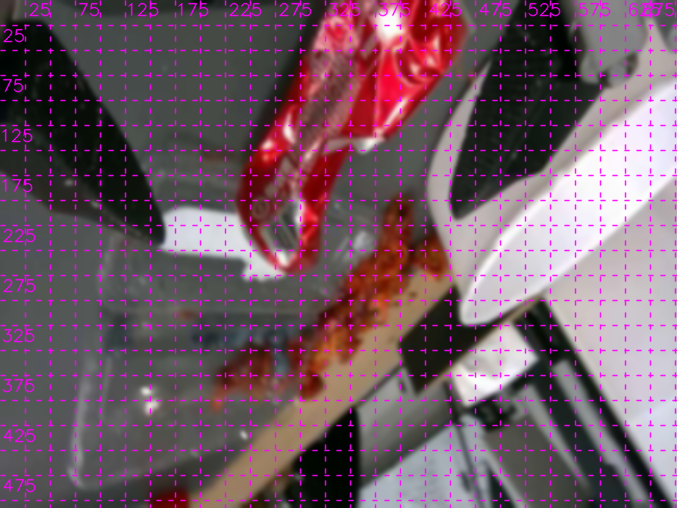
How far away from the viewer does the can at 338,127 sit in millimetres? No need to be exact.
163 millimetres
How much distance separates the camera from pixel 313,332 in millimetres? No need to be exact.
360 millimetres
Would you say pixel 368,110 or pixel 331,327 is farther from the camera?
pixel 331,327
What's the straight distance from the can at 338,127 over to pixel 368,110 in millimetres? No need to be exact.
15 millimetres
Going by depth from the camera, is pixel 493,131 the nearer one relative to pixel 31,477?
yes
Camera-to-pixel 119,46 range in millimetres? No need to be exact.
145 millimetres
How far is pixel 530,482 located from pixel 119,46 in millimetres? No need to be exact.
1328 millimetres
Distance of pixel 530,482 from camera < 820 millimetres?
no
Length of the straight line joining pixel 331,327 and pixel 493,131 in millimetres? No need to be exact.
300 millimetres
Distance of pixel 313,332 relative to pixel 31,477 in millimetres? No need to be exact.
286 millimetres
